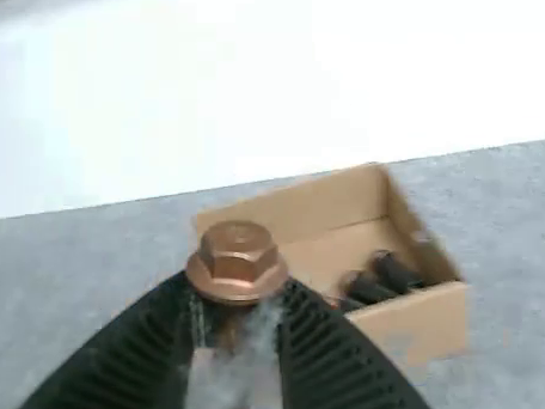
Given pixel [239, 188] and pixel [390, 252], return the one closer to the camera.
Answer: Pixel [390, 252]
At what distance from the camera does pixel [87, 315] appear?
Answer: 44.1 cm
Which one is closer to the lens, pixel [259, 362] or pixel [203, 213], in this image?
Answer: Pixel [259, 362]
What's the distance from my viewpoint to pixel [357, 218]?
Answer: 42.4 cm
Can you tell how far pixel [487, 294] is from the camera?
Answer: 34.9 cm
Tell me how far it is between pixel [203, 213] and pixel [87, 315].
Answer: 13.0 cm
